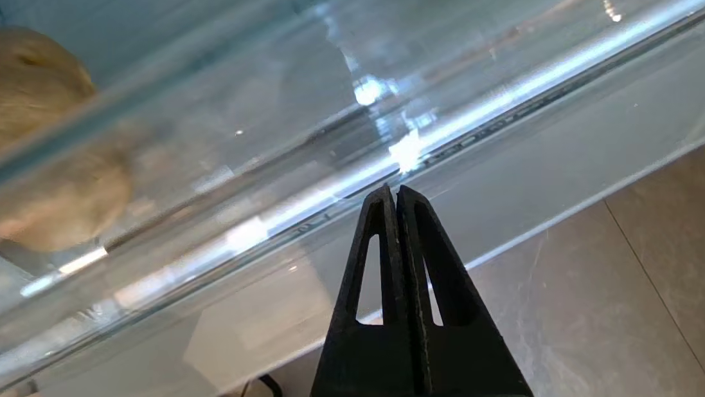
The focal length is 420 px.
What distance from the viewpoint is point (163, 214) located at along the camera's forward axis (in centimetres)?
23.8

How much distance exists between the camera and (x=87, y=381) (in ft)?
0.824

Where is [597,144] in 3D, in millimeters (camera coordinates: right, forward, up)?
(148, 247, 33)

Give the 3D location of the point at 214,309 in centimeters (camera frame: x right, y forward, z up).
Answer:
(-8.5, 25.4, -6.9)

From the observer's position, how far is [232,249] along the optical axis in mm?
246

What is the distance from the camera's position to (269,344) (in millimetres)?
257

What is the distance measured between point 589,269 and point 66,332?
3.354 feet

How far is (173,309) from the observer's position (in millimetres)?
254

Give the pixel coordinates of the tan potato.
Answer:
(8, 89)

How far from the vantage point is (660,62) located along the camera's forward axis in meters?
0.239

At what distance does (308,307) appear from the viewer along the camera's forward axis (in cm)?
25.2

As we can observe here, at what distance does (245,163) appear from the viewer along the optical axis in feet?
0.771

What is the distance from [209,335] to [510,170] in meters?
0.212

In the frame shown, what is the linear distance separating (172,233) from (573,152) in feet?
0.802

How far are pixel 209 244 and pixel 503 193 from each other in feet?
0.589
